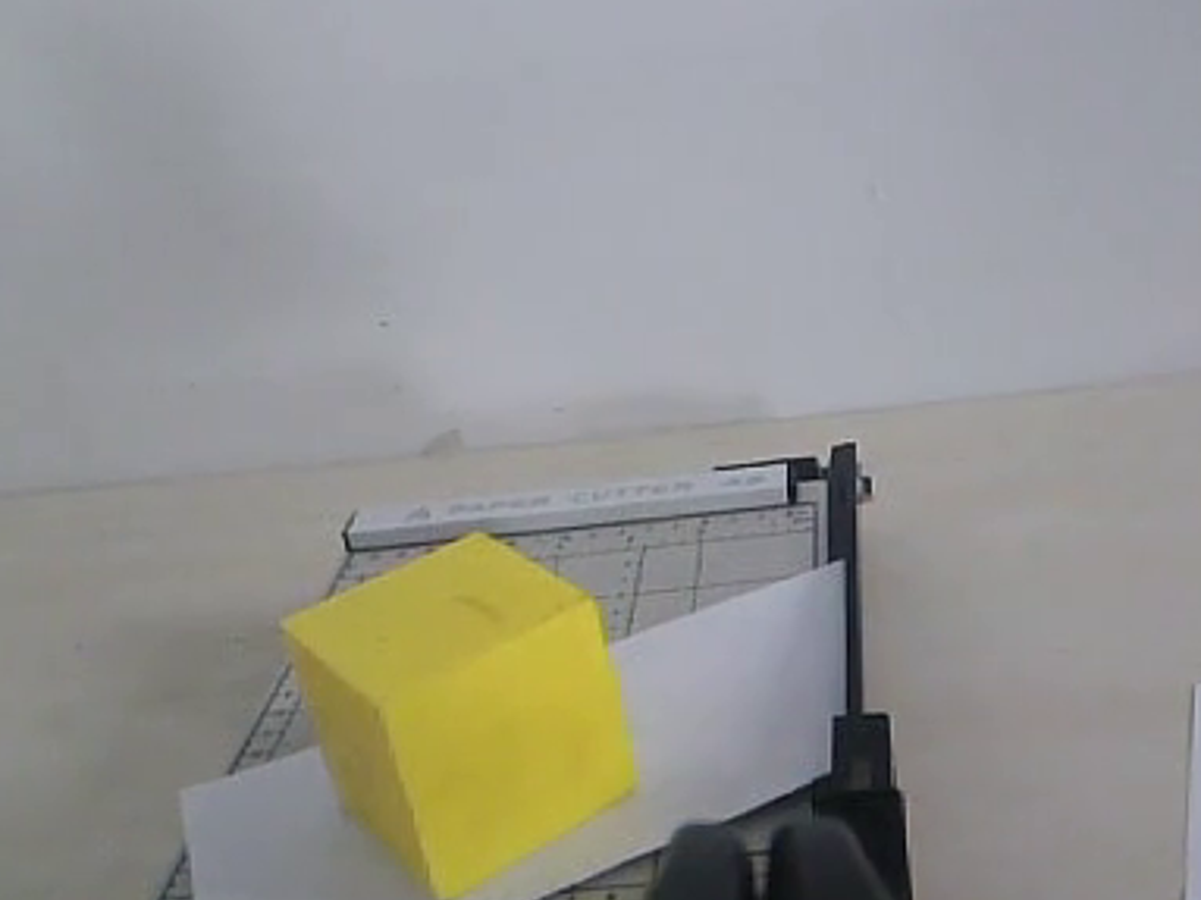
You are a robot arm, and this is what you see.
the yellow cube physical width: 80 millimeters
the yellow cube z distance from camera: 367 millimeters
